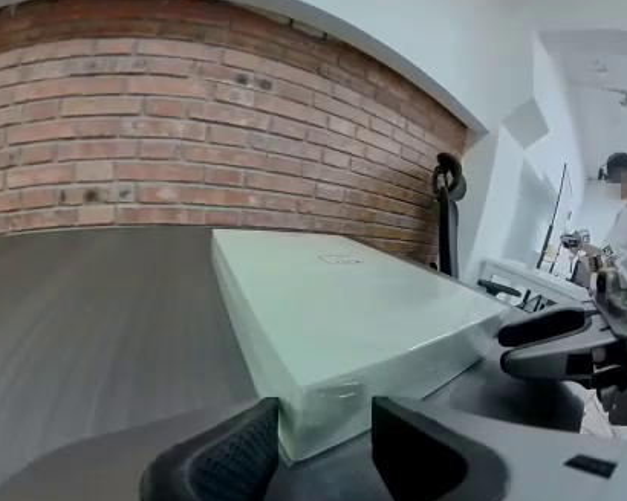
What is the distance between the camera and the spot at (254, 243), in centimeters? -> The distance from the camera to the spot at (254, 243) is 23.1 cm.
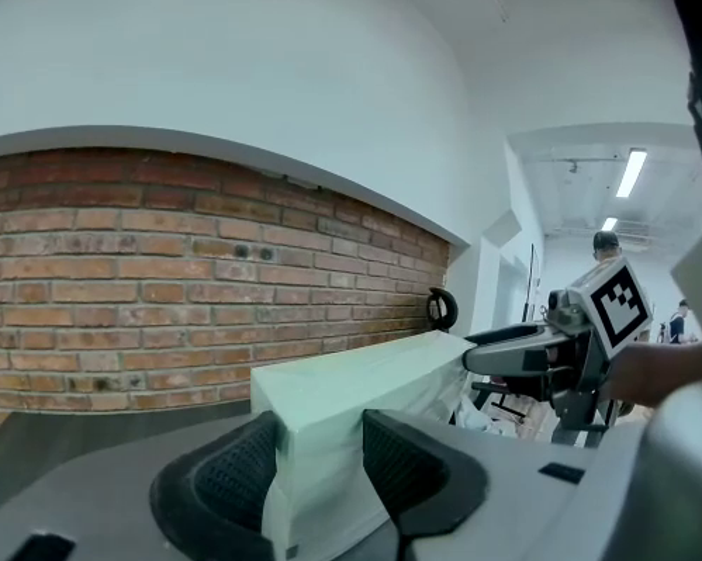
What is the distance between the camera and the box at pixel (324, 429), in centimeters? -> The distance from the camera to the box at pixel (324, 429) is 8.3 cm.
